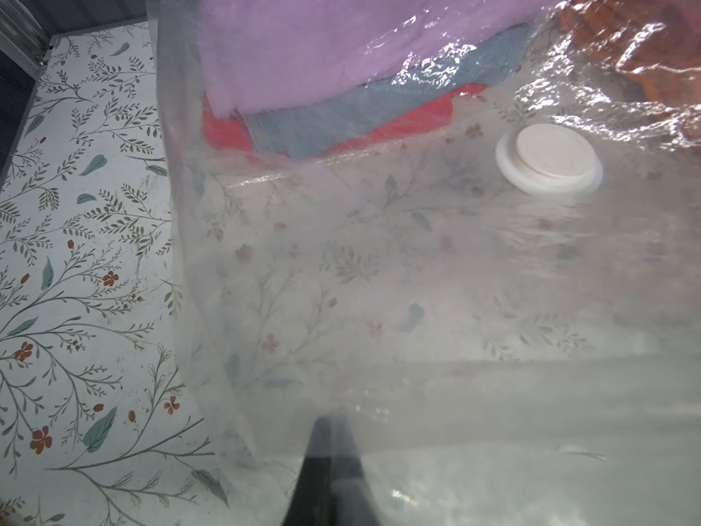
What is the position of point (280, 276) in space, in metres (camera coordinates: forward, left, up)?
(0.250, 0.061, -0.011)

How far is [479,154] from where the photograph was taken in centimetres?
27.3

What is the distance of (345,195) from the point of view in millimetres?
271

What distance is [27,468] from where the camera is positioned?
8.29 inches

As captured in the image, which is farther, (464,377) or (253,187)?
(253,187)

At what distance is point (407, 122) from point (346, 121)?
0.057 metres

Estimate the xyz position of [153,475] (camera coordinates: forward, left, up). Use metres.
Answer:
(0.205, 0.144, -0.145)

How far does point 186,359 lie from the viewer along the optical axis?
23.2cm

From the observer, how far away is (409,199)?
26.5cm

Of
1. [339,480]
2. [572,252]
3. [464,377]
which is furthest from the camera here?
[572,252]

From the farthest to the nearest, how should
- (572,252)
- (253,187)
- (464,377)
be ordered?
(253,187), (572,252), (464,377)

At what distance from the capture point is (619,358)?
0.705 ft

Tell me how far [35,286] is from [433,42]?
15.81 inches

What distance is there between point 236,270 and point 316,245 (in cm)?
7.3

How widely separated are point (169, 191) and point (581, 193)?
0.368 m

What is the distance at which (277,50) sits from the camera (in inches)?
8.37

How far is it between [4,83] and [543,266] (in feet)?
2.265

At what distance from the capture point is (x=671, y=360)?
0.213 metres

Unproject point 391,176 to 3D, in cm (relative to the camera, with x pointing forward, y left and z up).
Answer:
(27.3, -3.6, 7.3)

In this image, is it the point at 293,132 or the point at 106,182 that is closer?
the point at 293,132

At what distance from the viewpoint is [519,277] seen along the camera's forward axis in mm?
237

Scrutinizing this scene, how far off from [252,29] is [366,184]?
14.0 cm

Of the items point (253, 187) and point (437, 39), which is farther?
point (253, 187)
